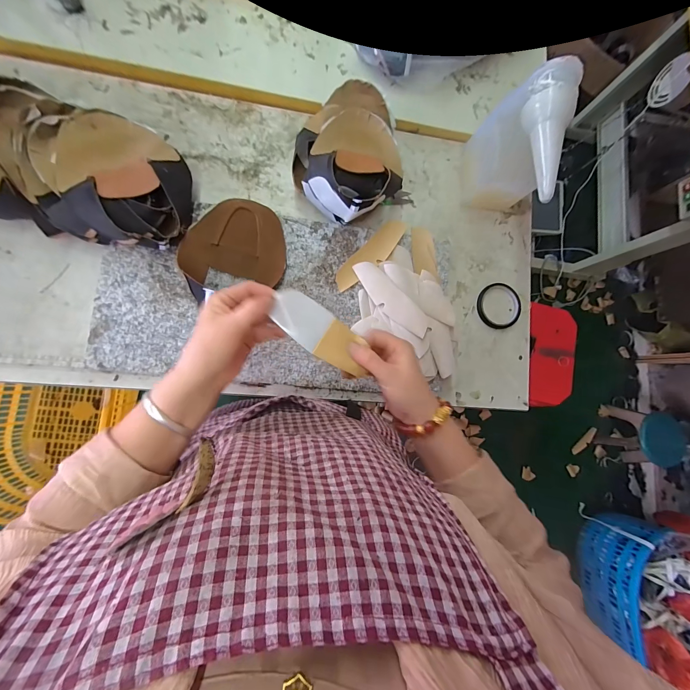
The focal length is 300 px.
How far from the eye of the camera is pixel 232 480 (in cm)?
19.0

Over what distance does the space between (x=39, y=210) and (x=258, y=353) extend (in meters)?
0.38

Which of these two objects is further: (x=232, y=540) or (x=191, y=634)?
(x=232, y=540)

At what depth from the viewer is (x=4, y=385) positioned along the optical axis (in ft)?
3.27

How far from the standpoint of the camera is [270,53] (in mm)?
568

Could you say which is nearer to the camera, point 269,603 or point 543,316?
point 269,603

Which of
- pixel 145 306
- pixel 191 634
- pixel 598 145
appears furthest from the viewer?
pixel 598 145

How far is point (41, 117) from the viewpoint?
0.44 meters

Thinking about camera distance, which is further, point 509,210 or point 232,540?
point 509,210

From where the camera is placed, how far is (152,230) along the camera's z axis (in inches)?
17.80

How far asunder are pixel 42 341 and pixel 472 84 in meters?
0.94

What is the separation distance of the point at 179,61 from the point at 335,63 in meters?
0.28

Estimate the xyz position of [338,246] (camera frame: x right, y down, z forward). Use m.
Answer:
(-0.012, -0.180, 0.552)

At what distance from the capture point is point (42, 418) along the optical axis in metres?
1.10

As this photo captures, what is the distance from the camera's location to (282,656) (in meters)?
0.14

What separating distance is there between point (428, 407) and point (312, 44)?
2.342ft

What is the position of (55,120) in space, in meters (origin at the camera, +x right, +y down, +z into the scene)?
(-0.429, -0.333, 0.447)

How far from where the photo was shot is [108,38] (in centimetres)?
52.6

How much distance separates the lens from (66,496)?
25.2 cm

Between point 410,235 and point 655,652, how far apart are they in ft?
5.65

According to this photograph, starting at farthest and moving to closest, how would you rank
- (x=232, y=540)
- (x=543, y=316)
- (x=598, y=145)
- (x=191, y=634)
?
(x=598, y=145), (x=543, y=316), (x=232, y=540), (x=191, y=634)

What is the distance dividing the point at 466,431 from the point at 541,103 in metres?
1.15

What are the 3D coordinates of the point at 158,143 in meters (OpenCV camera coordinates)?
(-0.296, -0.319, 0.478)
